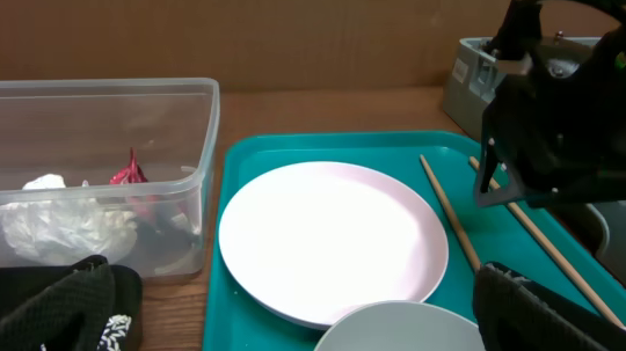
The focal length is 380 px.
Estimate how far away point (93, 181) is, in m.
0.391
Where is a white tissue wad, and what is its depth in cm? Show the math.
Position in the image: (58, 231)
Edge pixels: (5, 234), (134, 229)
Apparent span = sqrt((134 - 5)^2 + (234 - 229)^2) = 129 px
True span ≈ 8.1 cm
Depth = focal length * true span / apparent span = 380 * 8.1 / 129 = 23.9 cm
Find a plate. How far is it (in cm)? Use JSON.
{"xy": [334, 246], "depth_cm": 31.7}
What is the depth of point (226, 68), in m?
0.585
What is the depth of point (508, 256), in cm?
31.6
